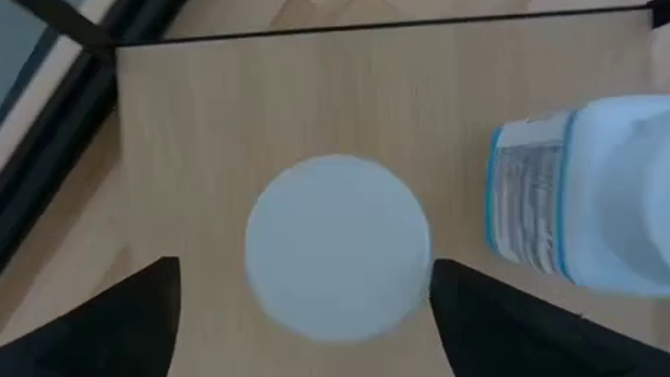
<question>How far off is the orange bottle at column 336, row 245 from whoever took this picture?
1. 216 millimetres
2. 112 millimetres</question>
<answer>2</answer>
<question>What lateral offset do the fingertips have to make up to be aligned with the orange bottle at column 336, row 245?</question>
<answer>right by 5 millimetres</answer>
